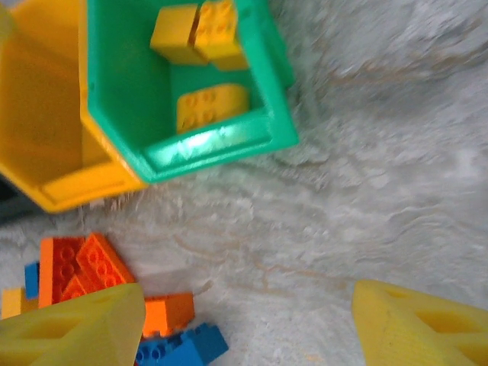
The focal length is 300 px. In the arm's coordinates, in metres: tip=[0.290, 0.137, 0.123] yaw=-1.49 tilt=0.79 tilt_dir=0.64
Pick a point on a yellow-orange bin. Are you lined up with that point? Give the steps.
Yellow-orange bin: at (58, 158)
Where the gripper would land, going straight down: (328, 269)
Offset right in the picture ~ -0.239 m
Offset up in the picture ~ 0.100 m
Picture right, in the arm's axes = (cos(yaw), sin(yaw)) = (cos(-1.49), sin(-1.49)) = (0.081, -0.997)
Picture up, in the arm's axes = (-sin(yaw), cos(yaw)) = (0.997, 0.081)
Move = offset right * picture right + offset up * picture up = -0.239 * (0.081, -0.997) + 0.100 * (0.997, 0.081) = (0.080, 0.246) m
Goal = tip + move = (0.290, 0.137) + (0.080, 0.246) = (0.370, 0.383) m
Length of the move = sqrt(0.080**2 + 0.246**2) = 0.259 m
Lined up (within 0.02 m)? 0.259 >= 0.02, so no
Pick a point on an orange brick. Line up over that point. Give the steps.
Orange brick: at (170, 313)
Where the gripper would land, going straight down: (328, 269)
Offset right in the picture ~ -0.103 m
Offset up in the picture ~ -0.030 m
Picture right, in the arm's axes = (cos(yaw), sin(yaw)) = (cos(-1.49), sin(-1.49)) = (0.081, -0.997)
Picture up, in the arm's axes = (-sin(yaw), cos(yaw)) = (0.997, 0.081)
Move = offset right * picture right + offset up * picture up = -0.103 * (0.081, -0.997) + (-0.030) * (0.997, 0.081) = (-0.038, 0.100) m
Goal = tip + move = (0.290, 0.137) + (-0.038, 0.100) = (0.252, 0.237) m
Length of the move = sqrt((-0.038)**2 + 0.100**2) = 0.107 m
Lined up to begin with (within 0.02 m)? 0.107 >= 0.02, so no
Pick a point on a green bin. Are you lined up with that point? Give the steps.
Green bin: at (136, 88)
Where the gripper would land, going straight down: (328, 269)
Offset right in the picture ~ -0.120 m
Offset up in the picture ~ 0.132 m
Picture right, in the arm's axes = (cos(yaw), sin(yaw)) = (cos(-1.49), sin(-1.49)) = (0.081, -0.997)
Picture up, in the arm's axes = (-sin(yaw), cos(yaw)) = (0.997, 0.081)
Move = offset right * picture right + offset up * picture up = -0.120 * (0.081, -0.997) + 0.132 * (0.997, 0.081) = (0.122, 0.130) m
Goal = tip + move = (0.290, 0.137) + (0.122, 0.130) = (0.412, 0.267) m
Length of the move = sqrt(0.122**2 + 0.130**2) = 0.178 m
Lined up (within 0.02 m)? 0.178 >= 0.02, so no
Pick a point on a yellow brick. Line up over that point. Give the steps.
Yellow brick: at (203, 107)
Where the gripper would land, going straight down: (328, 269)
Offset right in the picture ~ -0.076 m
Offset up in the picture ~ 0.117 m
Picture right, in the arm's axes = (cos(yaw), sin(yaw)) = (cos(-1.49), sin(-1.49)) = (0.081, -0.997)
Picture up, in the arm's axes = (-sin(yaw), cos(yaw)) = (0.997, 0.081)
Move = offset right * picture right + offset up * picture up = -0.076 * (0.081, -0.997) + 0.117 * (0.997, 0.081) = (0.110, 0.085) m
Goal = tip + move = (0.290, 0.137) + (0.110, 0.085) = (0.400, 0.222) m
Length of the move = sqrt(0.110**2 + 0.085**2) = 0.139 m
Lined up to begin with (within 0.02 m)? 0.139 >= 0.02, so no
